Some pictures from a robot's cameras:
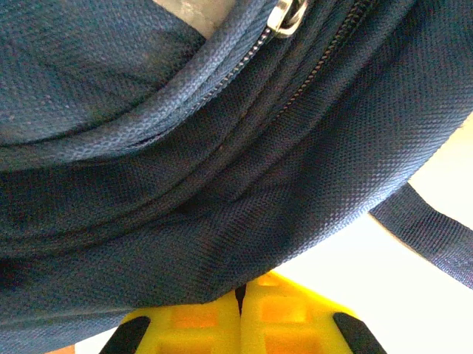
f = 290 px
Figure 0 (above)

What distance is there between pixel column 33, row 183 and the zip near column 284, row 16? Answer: Approximately 2.8 inches
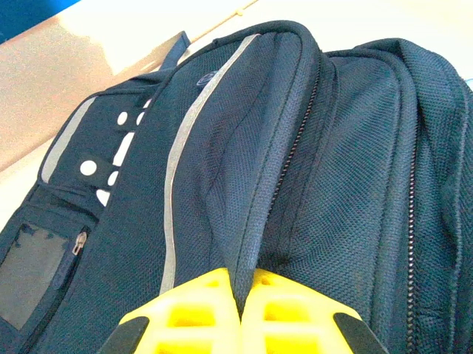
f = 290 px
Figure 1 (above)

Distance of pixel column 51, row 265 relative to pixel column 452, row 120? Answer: Approximately 12.6 inches
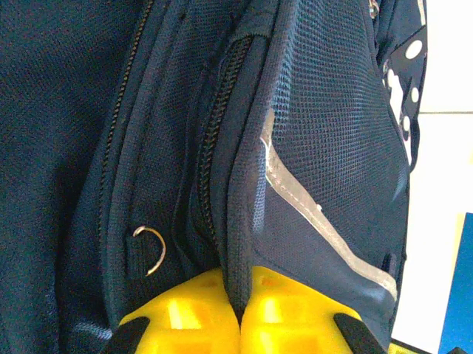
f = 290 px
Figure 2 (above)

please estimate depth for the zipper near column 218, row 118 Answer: Approximately 3.1 inches
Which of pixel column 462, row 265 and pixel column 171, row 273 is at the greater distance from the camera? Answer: Pixel column 462, row 265
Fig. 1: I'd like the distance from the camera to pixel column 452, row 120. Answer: Approximately 3.8 inches
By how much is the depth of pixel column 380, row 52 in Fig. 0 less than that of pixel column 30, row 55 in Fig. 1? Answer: 11.0 inches
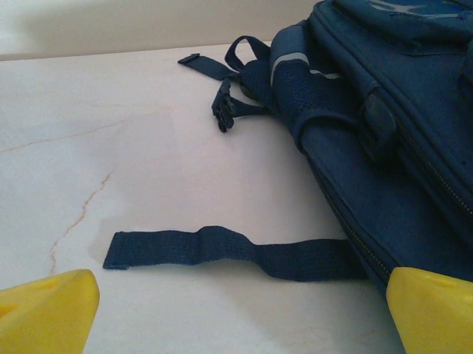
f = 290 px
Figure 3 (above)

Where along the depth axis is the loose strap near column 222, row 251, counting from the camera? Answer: Approximately 6.6 inches
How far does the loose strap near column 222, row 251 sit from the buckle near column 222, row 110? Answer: Approximately 5.3 inches
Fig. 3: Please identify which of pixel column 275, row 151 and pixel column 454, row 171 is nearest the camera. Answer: Pixel column 454, row 171
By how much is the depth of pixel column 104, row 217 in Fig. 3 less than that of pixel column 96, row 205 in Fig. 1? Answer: 4.2 inches
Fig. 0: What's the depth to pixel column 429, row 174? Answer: Approximately 5.6 inches
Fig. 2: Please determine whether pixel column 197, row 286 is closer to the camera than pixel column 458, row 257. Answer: Yes
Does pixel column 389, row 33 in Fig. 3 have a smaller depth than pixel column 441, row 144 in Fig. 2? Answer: Yes
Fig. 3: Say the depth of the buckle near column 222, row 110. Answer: Approximately 10.1 inches
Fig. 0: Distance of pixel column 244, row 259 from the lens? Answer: Approximately 2.8 inches
